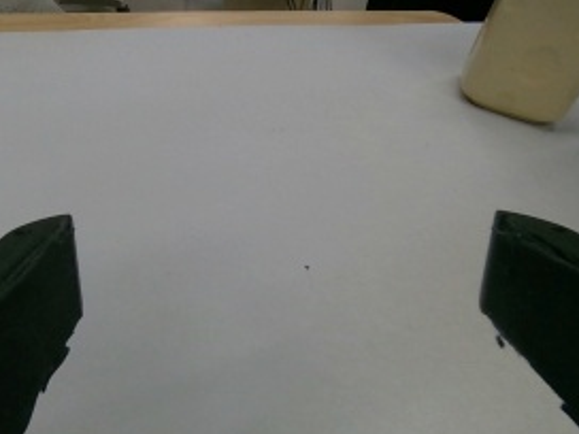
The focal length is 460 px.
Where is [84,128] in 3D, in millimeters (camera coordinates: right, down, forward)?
(-125, -54, 266)

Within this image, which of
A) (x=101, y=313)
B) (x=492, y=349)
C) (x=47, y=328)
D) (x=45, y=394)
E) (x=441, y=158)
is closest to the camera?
(x=47, y=328)

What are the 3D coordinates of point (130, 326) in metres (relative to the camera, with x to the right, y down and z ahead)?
(-0.063, 0.043, 0.177)

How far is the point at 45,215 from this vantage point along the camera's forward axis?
0.208m

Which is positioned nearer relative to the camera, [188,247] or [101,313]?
[101,313]

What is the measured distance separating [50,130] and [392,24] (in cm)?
46.2

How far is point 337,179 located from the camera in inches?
11.09

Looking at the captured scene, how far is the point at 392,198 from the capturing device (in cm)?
27.9

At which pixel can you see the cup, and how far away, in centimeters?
(550, 41), 35.3 centimeters

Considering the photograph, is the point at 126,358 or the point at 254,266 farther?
the point at 254,266

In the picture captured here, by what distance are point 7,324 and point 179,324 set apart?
124 mm

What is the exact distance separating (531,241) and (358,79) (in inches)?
13.18

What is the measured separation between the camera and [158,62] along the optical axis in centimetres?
34.9

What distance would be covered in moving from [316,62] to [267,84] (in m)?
0.073

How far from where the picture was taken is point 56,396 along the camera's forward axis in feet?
0.493

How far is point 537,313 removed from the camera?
0.278 feet

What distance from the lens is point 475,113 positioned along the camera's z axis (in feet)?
1.286

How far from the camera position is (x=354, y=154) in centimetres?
30.8
